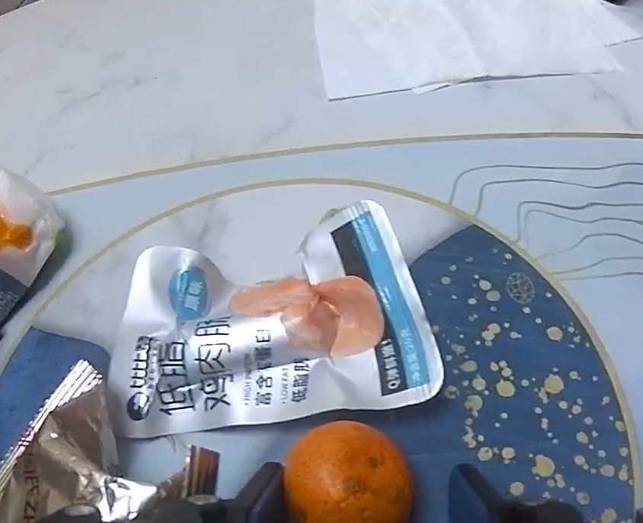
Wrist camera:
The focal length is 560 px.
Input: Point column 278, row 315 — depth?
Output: approximately 19.0cm
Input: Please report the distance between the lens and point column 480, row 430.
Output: approximately 17.0cm
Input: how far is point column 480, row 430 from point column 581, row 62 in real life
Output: approximately 22.4cm
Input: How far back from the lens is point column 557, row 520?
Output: approximately 8.1cm
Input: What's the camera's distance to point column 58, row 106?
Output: approximately 33.6cm
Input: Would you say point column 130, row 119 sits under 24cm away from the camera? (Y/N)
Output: N
